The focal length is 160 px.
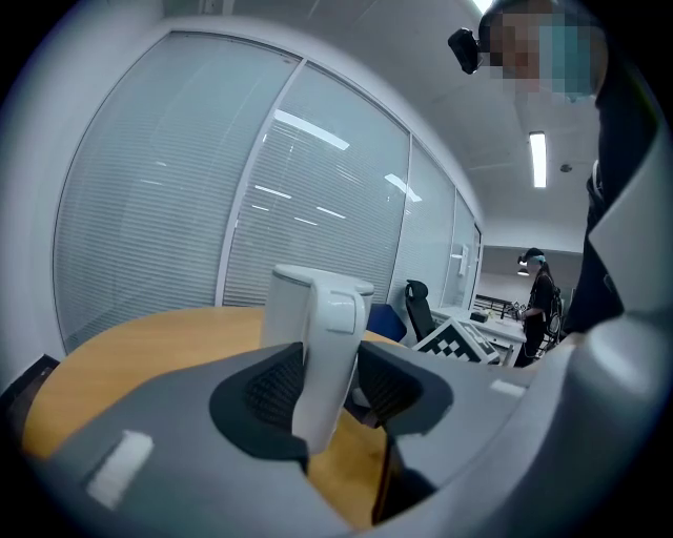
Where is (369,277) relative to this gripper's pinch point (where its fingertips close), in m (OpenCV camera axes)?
(0.229, 0.018, 0.964)

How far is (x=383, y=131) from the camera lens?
101.4 centimetres

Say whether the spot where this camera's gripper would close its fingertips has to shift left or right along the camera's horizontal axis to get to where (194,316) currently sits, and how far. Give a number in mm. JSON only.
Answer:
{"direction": "left", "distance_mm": 511}

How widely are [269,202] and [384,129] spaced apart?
3.693 ft

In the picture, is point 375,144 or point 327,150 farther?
point 375,144

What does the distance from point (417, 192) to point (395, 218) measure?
445 mm

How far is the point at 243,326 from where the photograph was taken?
19.59 inches

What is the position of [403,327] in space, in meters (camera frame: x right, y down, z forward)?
(0.516, 0.454, 1.105)

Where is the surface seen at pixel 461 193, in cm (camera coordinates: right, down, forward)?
(189.1, -111.1, 188.6)

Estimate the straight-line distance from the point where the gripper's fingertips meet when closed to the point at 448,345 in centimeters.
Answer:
11.7

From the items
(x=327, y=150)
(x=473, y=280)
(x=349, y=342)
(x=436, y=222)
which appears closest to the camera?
(x=349, y=342)

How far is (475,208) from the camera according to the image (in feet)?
7.691

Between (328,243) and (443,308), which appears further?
(443,308)

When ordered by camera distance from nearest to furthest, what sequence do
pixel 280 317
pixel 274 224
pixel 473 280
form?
1. pixel 280 317
2. pixel 274 224
3. pixel 473 280

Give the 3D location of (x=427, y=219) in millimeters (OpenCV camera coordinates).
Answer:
(909, -479, 1399)

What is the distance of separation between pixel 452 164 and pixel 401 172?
144.9cm

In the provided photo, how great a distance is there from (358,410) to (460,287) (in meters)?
2.755

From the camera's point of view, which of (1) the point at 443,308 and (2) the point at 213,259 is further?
(1) the point at 443,308

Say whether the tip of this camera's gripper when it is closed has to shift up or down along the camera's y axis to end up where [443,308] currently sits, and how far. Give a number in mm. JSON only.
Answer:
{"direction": "down", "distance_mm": 475}

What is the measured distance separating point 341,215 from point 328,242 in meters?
0.179

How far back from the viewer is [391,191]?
1.105 metres

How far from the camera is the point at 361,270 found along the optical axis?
1.028m

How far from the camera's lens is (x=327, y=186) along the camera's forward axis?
0.842 meters

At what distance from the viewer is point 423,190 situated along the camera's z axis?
4.374ft

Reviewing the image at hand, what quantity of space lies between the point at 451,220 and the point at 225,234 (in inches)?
91.55

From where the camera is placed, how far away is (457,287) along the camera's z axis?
81.73 inches

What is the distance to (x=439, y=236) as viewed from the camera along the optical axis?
5.129 ft
